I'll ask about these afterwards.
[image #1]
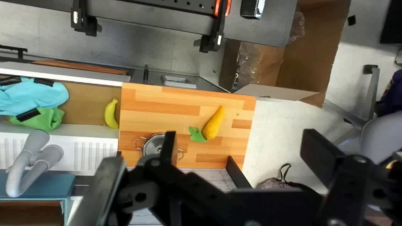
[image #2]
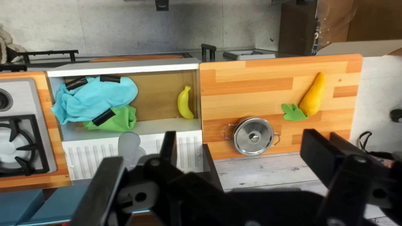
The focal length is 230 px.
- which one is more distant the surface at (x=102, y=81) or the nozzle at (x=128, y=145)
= surface at (x=102, y=81)
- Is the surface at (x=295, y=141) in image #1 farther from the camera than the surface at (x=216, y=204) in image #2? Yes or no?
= Yes.
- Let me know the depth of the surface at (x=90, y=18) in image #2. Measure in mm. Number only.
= 938
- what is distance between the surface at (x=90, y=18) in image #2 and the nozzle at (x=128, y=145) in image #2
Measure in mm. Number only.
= 785
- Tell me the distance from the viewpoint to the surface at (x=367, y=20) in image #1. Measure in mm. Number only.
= 1343
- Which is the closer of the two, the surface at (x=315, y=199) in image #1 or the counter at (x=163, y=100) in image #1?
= surface at (x=315, y=199) in image #1
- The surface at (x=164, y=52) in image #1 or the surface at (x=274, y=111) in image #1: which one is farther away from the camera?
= surface at (x=274, y=111) in image #1
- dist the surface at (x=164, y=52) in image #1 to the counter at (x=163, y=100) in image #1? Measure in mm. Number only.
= 566
